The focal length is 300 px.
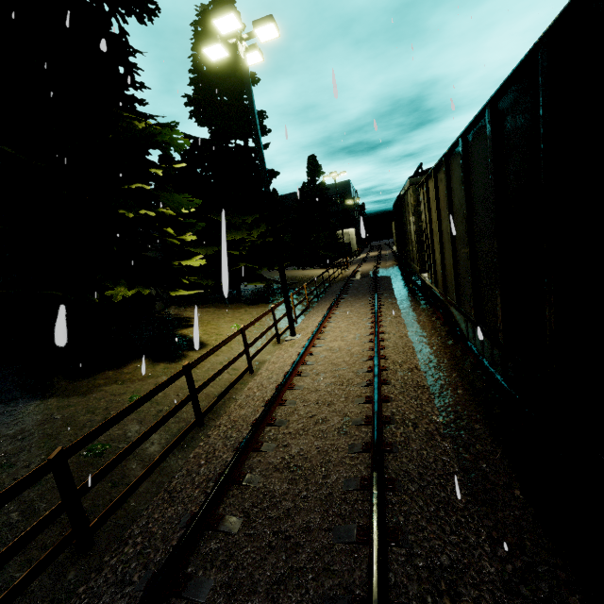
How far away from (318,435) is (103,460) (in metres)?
3.53

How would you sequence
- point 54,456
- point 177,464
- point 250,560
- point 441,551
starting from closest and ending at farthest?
point 441,551, point 250,560, point 54,456, point 177,464

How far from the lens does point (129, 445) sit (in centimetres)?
454

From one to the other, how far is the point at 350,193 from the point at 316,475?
211 feet

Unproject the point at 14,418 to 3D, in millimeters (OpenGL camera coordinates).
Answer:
(-5654, -2293, -5941)

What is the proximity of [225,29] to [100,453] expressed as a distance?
11231 millimetres

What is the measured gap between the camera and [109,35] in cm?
920

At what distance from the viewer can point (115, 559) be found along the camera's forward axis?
356cm

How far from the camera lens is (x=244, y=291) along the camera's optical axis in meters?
20.8

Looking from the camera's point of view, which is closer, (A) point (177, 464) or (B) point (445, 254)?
(A) point (177, 464)

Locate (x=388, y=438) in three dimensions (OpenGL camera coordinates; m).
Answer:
(1.34, -2.12, -4.69)

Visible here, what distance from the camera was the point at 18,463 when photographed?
4758 mm

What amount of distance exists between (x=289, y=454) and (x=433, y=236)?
6264mm

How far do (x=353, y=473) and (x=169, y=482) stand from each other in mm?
2886

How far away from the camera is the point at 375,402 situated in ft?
17.6

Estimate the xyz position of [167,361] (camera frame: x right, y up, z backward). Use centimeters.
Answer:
(-385, -172, -866)

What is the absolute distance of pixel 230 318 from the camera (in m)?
13.8

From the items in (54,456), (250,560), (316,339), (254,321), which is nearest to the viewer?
(250,560)

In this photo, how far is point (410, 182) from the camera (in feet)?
34.7

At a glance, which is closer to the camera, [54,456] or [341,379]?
[54,456]

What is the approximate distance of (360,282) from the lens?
71.6 ft

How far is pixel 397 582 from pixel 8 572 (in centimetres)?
422

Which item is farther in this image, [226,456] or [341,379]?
[341,379]
